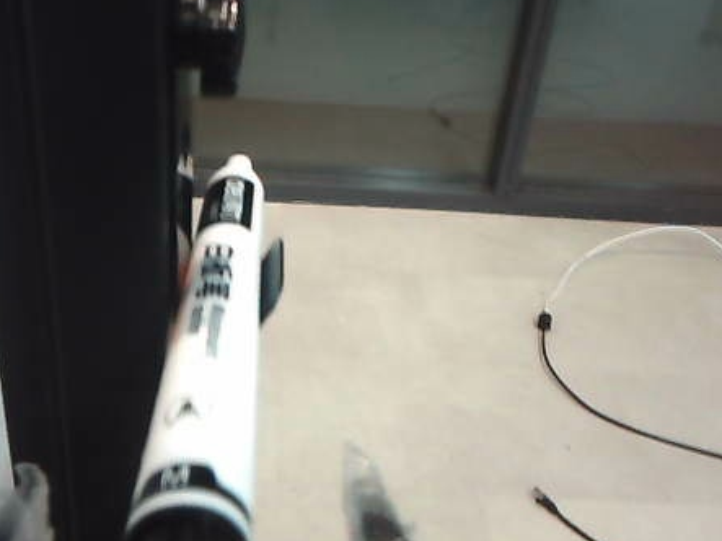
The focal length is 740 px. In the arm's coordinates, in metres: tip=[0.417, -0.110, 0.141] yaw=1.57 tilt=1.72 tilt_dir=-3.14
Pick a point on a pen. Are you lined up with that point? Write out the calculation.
Pen: at (206, 388)
Where the gripper would land if it went straight down: (197, 494)
Error right in the image ≈ -0.001 m
Error up in the image ≈ 0.013 m
Image right, in the arm's axes = (cos(yaw), sin(yaw)) = (cos(1.57), sin(1.57)) = (0.001, 1.000)
Image up, in the arm's axes = (-sin(yaw), cos(yaw)) = (-1.000, 0.001)
Move = error right × image right + error up × image up = -0.001 × (0.001, 1.000) + 0.013 × (-1.000, 0.001) = (-0.013, -0.001) m
Target = tip + move = (0.417, -0.110) + (-0.013, -0.001) = (0.404, -0.111) m
Distance to move = √((-0.013)² + (-0.001)²) = 0.013 m
Lined up (within 0.02 m)? 0.013 < 0.02, so yes
